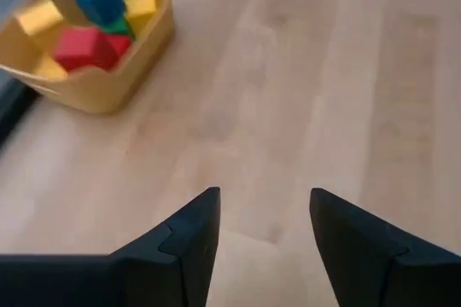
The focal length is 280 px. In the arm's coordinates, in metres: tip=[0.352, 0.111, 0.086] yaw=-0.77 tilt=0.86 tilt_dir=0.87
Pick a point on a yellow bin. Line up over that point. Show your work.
Yellow bin: at (102, 81)
Going straight down, the gripper lands at: (267, 247)
Error right in the picture ≈ -0.121 m
Error up in the picture ≈ 0.115 m
Picture right, in the arm's axes = (cos(yaw), sin(yaw)) = (cos(-0.77), sin(-0.77)) = (0.718, -0.696)
Picture up, in the arm's axes = (-sin(yaw), cos(yaw)) = (0.696, 0.718)
Move = error right × picture right + error up × picture up = -0.121 × (0.718, -0.696) + 0.115 × (0.696, 0.718) = (-0.007, 0.167) m
Target = tip + move = (0.352, 0.111) + (-0.007, 0.167) = (0.345, 0.278) m
Length of the move = √((-0.007)² + 0.167²) = 0.167 m
Lined up before moving (within 0.02 m)? 0.167 ≥ 0.02, so no
